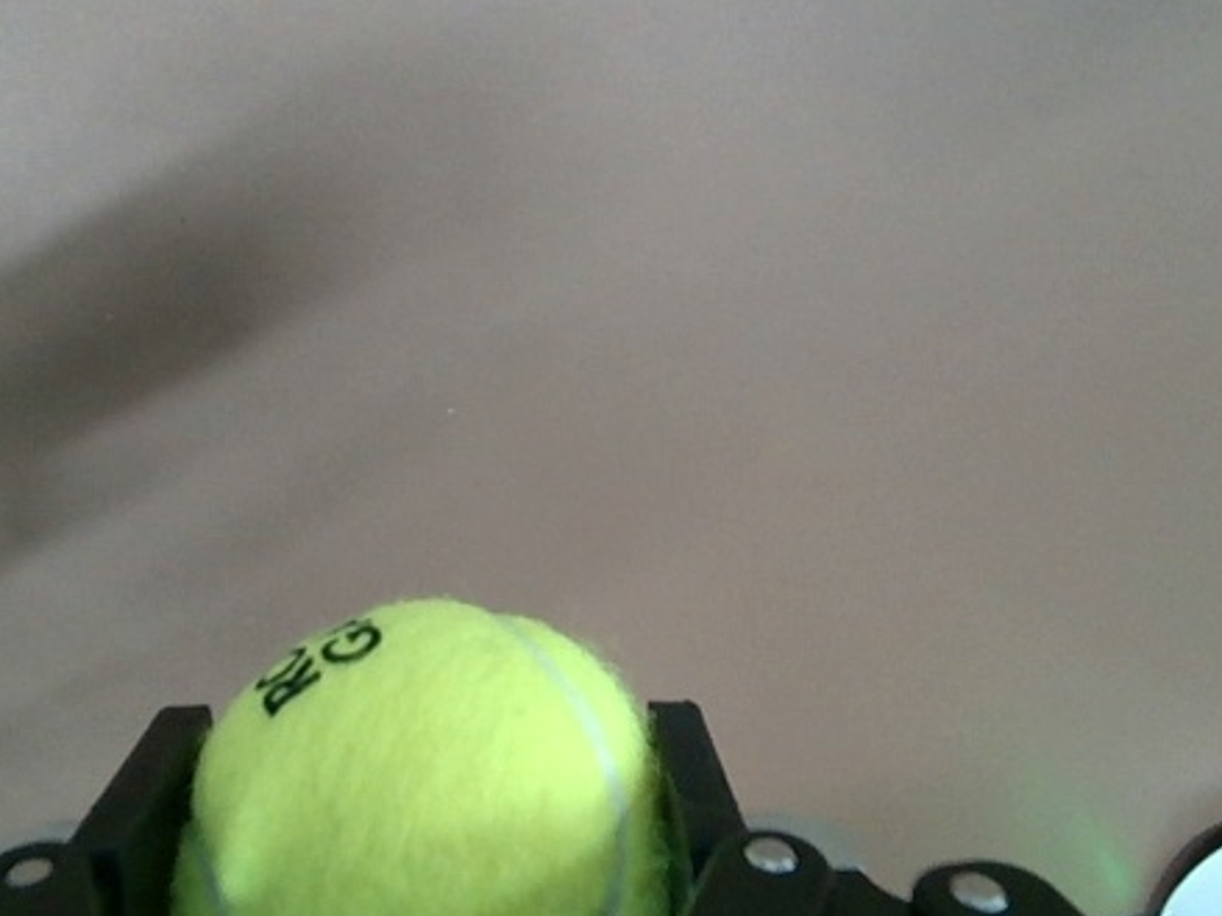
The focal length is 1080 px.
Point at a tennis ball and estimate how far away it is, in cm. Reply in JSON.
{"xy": [421, 836], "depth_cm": 11.2}
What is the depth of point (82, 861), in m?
0.113
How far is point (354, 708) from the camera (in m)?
0.123
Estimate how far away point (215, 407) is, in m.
0.447
